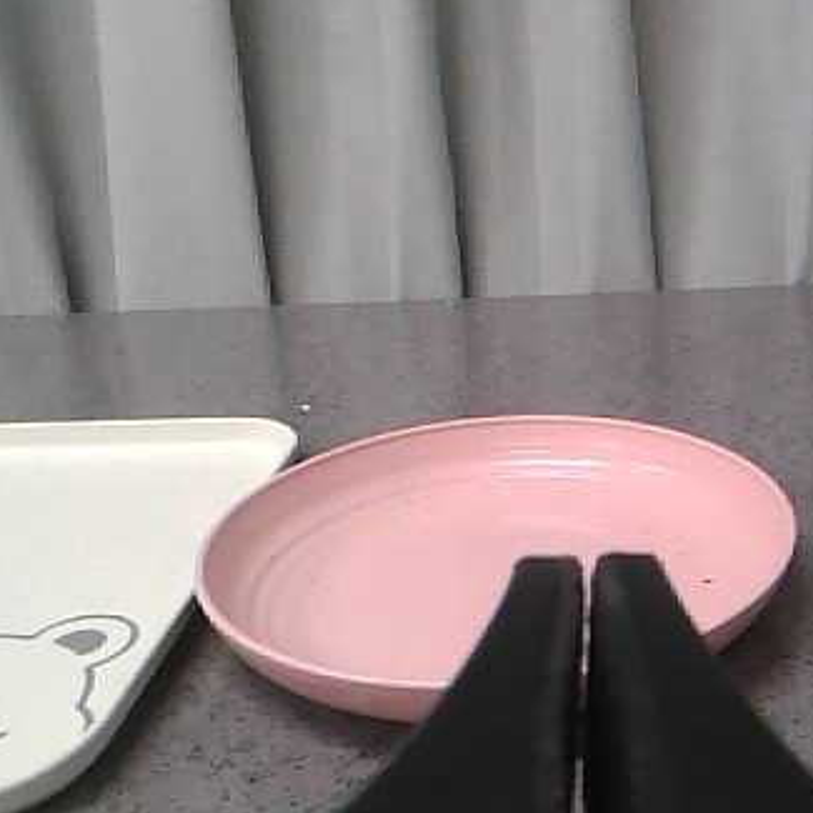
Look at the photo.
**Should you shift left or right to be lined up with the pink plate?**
left

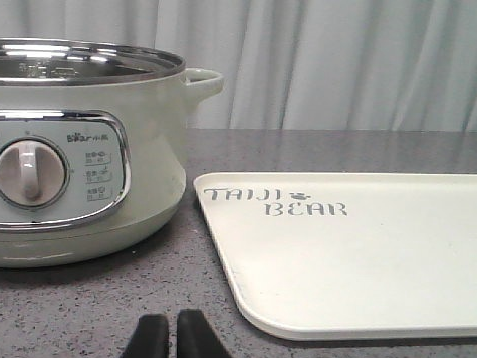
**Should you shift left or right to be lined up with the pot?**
left

